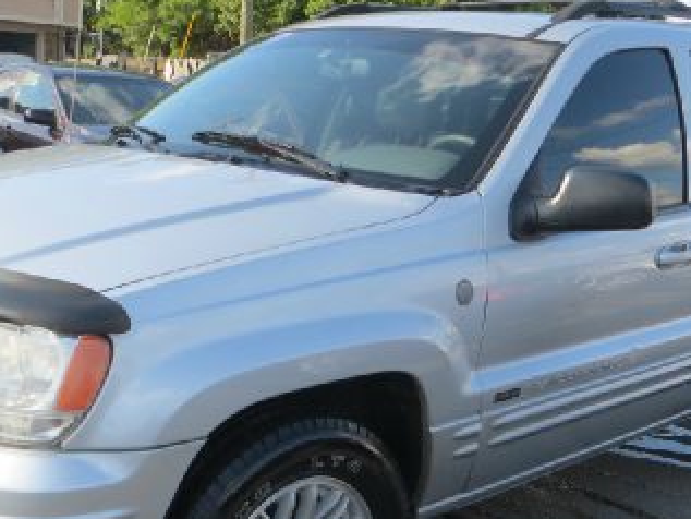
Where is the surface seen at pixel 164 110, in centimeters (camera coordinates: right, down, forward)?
(-67, -55, 420)

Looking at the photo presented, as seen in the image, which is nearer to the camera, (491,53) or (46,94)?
(491,53)

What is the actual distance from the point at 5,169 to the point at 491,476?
70.8 inches

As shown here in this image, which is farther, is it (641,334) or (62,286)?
(641,334)

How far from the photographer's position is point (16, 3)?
42.7 meters

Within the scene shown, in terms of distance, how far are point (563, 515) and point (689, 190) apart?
4.59 ft

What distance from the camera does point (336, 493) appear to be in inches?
115

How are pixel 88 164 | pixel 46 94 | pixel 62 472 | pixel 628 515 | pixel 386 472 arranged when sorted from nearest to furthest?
pixel 62 472
pixel 386 472
pixel 88 164
pixel 628 515
pixel 46 94

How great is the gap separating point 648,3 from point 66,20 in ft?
137

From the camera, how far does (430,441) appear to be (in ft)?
10.4

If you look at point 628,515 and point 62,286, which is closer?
point 62,286

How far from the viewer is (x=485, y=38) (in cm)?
385

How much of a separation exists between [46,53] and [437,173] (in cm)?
4369

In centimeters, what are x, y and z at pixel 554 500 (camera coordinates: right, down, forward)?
(88, 102, 475)

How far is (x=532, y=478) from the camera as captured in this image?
12.4 feet

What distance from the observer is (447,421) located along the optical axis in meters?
3.18

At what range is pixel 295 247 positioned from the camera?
111 inches

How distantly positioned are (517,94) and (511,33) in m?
0.38

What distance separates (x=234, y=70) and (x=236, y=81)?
0.45 ft

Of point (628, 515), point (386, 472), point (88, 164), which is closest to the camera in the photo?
point (386, 472)

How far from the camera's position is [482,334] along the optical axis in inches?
127

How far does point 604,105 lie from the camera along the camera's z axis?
381 centimetres

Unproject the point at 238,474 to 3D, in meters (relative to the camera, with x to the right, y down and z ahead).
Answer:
(-0.25, 0.50, 2.61)
